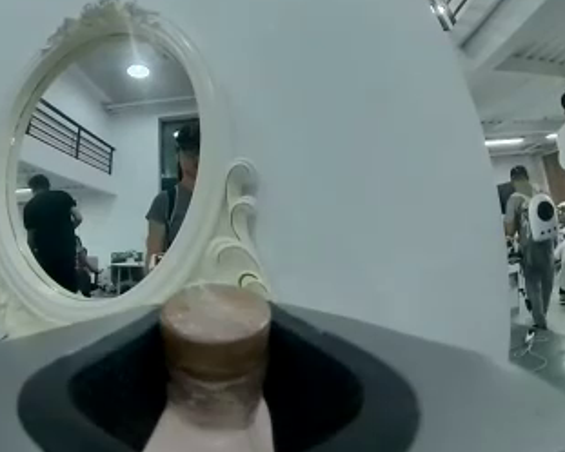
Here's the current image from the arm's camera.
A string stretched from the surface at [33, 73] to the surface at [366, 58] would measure 733 mm.
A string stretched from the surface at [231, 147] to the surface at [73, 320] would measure 402 mm.
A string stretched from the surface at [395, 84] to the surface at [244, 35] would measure 323 mm.
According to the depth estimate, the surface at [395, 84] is 506 mm from the camera.
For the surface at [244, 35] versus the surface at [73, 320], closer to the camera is the surface at [73, 320].
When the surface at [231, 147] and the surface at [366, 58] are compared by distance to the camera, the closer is the surface at [231, 147].
